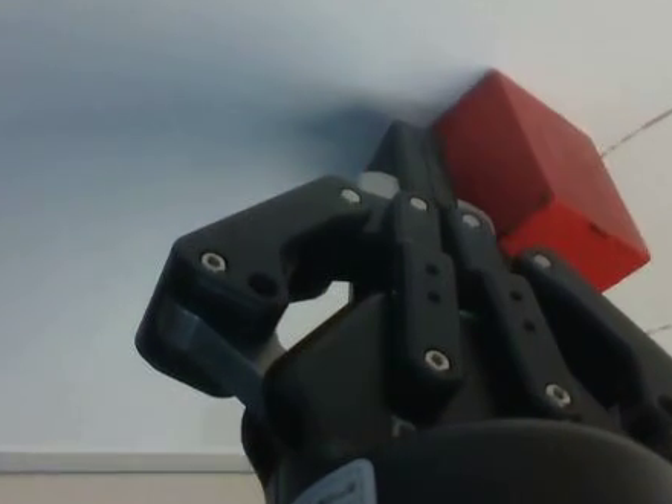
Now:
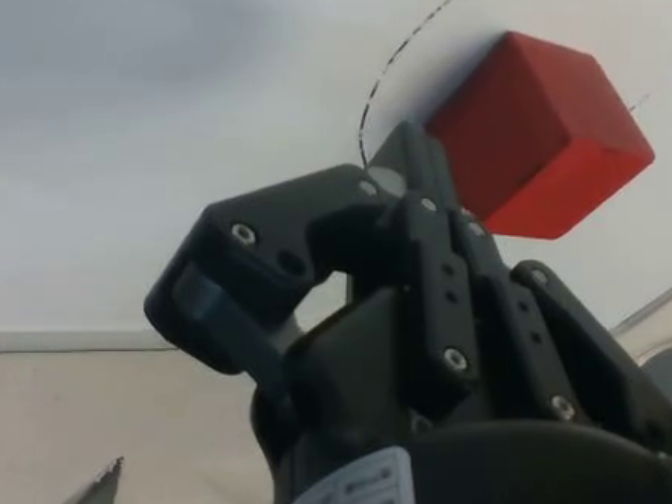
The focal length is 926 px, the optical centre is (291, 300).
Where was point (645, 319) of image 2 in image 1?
out of view
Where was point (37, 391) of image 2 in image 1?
out of view
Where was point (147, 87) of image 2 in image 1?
hidden
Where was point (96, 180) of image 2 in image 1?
hidden
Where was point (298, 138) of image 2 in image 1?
hidden
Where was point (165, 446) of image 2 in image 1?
out of view
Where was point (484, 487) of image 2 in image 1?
on the gripper
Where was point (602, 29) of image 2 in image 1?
out of view
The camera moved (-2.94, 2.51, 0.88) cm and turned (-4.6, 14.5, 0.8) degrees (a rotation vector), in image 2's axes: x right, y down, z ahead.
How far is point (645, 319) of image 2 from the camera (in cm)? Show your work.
Match in image 1: out of view, so can't triangulate
Depth by eye: about 62.9 cm
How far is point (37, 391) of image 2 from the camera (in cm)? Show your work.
Match in image 1: out of view, so can't triangulate
Depth by eye: about 45.3 cm
